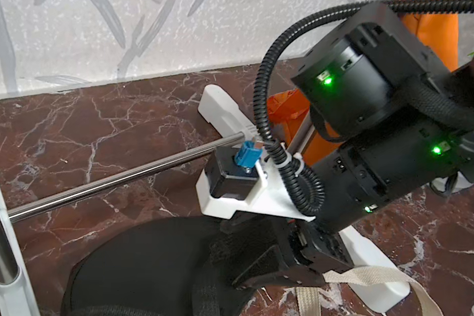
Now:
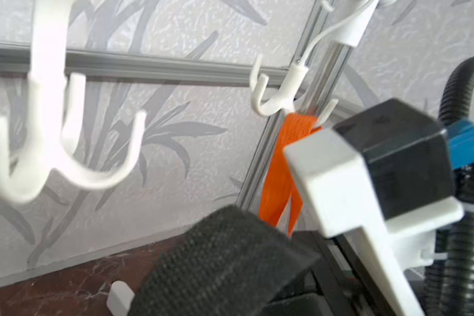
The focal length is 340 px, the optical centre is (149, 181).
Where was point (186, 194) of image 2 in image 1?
[290, 11]
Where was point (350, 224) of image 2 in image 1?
moved
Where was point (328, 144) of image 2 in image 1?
moved
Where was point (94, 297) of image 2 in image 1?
[185, 103]
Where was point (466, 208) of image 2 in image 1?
moved
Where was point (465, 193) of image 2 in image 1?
moved
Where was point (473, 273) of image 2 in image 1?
moved
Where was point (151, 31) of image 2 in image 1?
out of view
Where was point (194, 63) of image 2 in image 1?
out of view
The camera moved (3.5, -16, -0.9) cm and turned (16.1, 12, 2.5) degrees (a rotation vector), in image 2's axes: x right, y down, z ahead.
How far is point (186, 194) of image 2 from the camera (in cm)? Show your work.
Same point in image 1: (290, 11)
Lens distortion: small, but non-square pixels can throw off triangulation
Depth by eye ≈ 85.7 cm
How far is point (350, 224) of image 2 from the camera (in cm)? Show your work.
Same point in image 1: it moved, so can't triangulate
Depth by eye ≈ 12.4 cm
